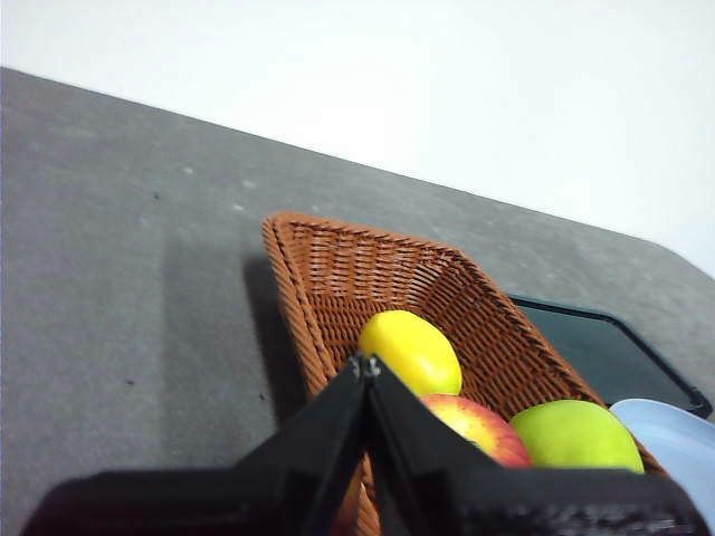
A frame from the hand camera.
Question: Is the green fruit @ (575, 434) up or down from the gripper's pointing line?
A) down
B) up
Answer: A) down

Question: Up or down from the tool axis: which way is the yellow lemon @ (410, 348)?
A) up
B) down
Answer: B) down

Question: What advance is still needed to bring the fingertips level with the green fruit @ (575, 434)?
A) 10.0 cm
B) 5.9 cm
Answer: A) 10.0 cm

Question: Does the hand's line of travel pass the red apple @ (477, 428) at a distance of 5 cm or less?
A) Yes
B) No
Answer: B) No

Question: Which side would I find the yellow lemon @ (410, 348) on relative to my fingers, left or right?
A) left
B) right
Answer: B) right

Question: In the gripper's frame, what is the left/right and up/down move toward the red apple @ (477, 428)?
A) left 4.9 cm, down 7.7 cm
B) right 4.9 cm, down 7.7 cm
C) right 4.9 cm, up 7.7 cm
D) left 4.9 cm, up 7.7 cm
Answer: B) right 4.9 cm, down 7.7 cm

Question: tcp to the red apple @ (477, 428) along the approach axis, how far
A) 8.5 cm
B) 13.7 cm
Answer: A) 8.5 cm

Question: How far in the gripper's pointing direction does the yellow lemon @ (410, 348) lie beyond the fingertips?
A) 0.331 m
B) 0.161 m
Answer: B) 0.161 m

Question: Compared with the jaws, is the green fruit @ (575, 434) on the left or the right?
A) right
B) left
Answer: A) right

